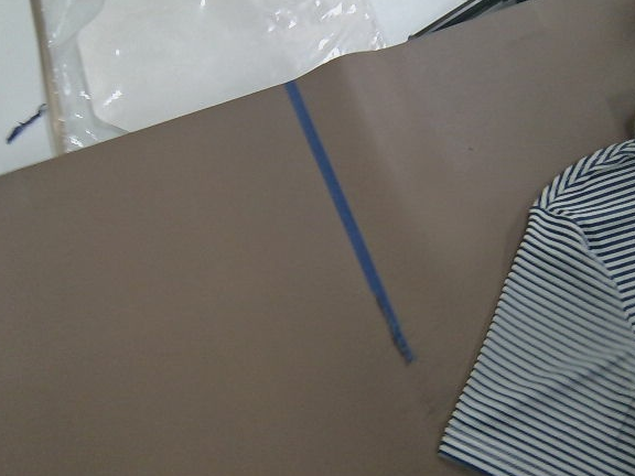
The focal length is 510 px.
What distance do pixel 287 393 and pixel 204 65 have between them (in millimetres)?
375

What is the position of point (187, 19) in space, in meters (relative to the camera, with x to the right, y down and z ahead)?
(-0.147, -0.248, 0.582)

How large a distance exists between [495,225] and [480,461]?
0.180 meters

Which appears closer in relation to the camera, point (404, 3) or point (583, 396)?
point (583, 396)

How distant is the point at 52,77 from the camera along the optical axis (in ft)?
1.798

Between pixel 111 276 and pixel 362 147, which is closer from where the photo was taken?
pixel 111 276

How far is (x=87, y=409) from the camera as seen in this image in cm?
36.1

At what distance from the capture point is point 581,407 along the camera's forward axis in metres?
0.378

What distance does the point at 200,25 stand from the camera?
580mm

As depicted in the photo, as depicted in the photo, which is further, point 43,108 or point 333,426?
point 43,108

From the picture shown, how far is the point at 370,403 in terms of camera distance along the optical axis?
372mm

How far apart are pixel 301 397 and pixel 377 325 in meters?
0.078

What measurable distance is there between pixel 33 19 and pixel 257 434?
0.516 m

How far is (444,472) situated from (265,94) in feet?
1.085

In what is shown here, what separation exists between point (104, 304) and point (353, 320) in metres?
0.189

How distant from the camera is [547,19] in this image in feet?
1.583

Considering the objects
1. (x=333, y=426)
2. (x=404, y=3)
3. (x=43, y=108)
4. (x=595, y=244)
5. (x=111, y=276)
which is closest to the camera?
(x=333, y=426)

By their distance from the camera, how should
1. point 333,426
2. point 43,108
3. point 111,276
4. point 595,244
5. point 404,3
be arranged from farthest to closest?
point 404,3, point 43,108, point 595,244, point 111,276, point 333,426

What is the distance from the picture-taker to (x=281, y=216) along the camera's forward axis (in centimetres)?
41.2

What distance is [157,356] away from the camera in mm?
375

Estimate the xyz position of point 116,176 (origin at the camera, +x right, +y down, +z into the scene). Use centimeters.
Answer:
(-16.4, -5.0, 41.6)

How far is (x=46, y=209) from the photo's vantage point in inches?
15.95

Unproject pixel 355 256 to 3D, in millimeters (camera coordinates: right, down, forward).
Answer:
(30, 14, 405)
